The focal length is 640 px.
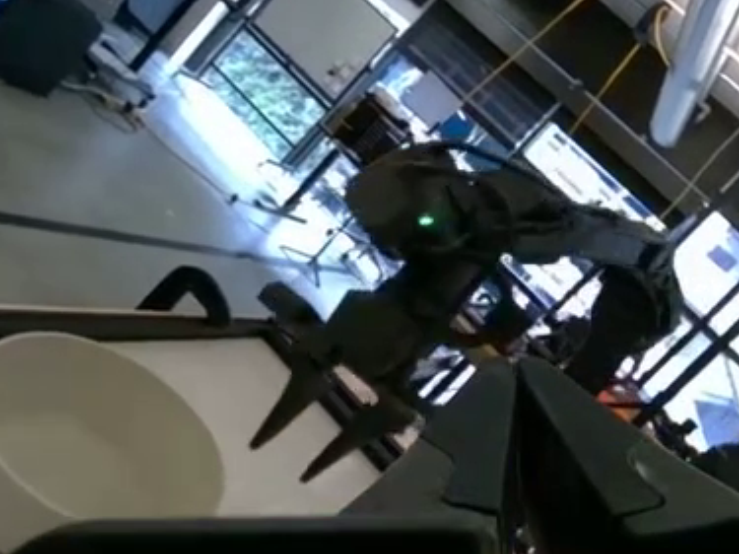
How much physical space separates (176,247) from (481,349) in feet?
5.23

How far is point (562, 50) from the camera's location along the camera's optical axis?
4.17 meters

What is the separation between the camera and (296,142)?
4.37 metres

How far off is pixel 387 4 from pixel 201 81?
1.37 m

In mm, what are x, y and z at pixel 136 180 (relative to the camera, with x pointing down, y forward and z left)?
(-467, 3252, 1108)

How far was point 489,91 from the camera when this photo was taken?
4.23 meters

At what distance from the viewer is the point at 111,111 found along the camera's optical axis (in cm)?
371.6

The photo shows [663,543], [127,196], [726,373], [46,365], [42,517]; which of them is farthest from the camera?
[726,373]

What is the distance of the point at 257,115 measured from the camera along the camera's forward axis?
4.43 metres

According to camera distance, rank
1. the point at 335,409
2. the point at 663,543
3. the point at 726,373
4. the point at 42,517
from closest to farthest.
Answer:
the point at 663,543 → the point at 42,517 → the point at 335,409 → the point at 726,373

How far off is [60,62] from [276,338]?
2702mm

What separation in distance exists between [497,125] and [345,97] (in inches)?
40.73

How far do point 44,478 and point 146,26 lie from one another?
3866mm

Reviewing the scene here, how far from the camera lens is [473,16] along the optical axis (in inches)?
168.50

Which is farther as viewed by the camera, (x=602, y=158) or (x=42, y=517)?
(x=602, y=158)

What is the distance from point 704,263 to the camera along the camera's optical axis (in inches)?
153.65

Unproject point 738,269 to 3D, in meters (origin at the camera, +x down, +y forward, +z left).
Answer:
(-0.051, 3.848, -2.383)

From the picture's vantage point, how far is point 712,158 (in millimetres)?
3935

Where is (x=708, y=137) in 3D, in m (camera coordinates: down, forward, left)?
(-0.927, 3.948, -2.235)

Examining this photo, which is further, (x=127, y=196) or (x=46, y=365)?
(x=127, y=196)

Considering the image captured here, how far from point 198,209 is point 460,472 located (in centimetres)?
361.0

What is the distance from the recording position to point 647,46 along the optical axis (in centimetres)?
402.3

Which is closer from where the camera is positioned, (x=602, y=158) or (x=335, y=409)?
(x=335, y=409)
